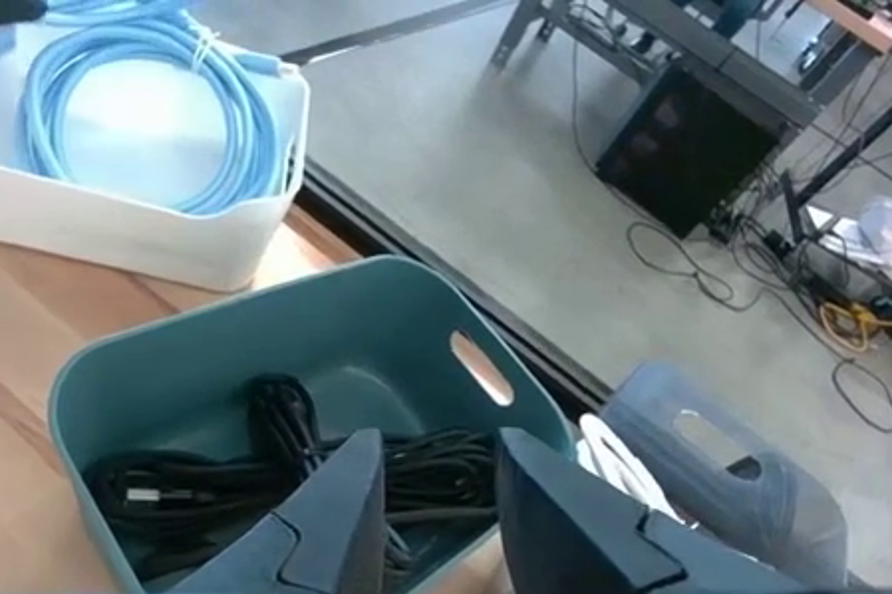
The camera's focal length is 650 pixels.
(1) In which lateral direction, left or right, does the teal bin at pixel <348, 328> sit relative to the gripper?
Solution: left
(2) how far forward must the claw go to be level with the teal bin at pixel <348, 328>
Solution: 0.248 m
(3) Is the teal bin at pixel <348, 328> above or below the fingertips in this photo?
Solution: above
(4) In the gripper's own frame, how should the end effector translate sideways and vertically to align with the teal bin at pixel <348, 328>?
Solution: left 0.036 m and down 0.057 m
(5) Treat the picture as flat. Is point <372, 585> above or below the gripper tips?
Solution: below
